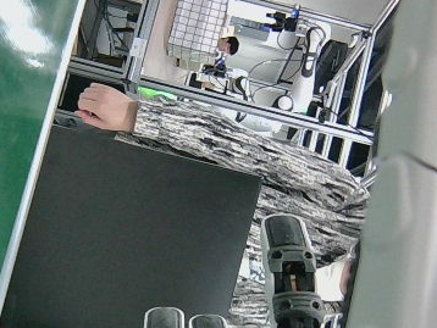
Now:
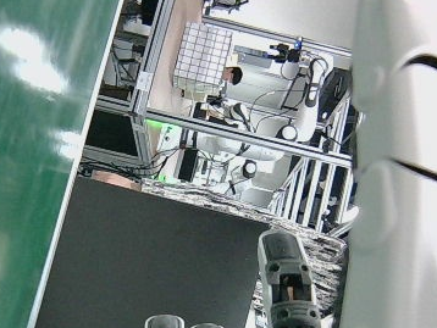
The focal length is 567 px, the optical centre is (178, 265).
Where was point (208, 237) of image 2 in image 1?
[197, 190]
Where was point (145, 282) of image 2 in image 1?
[134, 236]
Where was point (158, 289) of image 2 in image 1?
[146, 244]
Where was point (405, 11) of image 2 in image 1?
moved
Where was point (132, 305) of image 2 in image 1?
[120, 260]
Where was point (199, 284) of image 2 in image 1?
[188, 239]
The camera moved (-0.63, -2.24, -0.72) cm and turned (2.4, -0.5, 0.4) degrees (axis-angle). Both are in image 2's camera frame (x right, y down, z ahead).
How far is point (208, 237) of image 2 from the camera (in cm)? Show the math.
In image 1: (197, 190)
Lens distortion: small
With the camera's turn undone = (197, 190) rotated by (-2.4, 0.5, -0.4) degrees = (201, 214)
Parallax in y = 214 − 237 = -23 px
Pixels from centre = 214 − 265 = -51 px
Depth = (focal length × move down − pixels from centre × move ahead) ÷ parallax = (567 × (-2.24) − (-51) × (-0.72)) ÷ (-23) = (-1270.08 − 36.72) ÷ (-23) = -1306.8 ÷ (-23) = 56.8 cm
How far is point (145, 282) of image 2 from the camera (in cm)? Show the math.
In image 1: (134, 236)
Lens distortion: small
With the camera's turn undone = (134, 236) rotated by (-2.4, 0.5, -0.4) degrees = (139, 260)
Parallax in y = 260 − 282 = -22 px
Pixels from centre = 260 − 265 = -5 px
Depth = (focal length × move down − pixels from centre × move ahead) ÷ parallax = (567 × (-2.24) − (-5) × (-0.72)) ÷ (-22) = (-1270.08 − 3.6) ÷ (-22) = -1273.68 ÷ (-22) = 57.9 cm
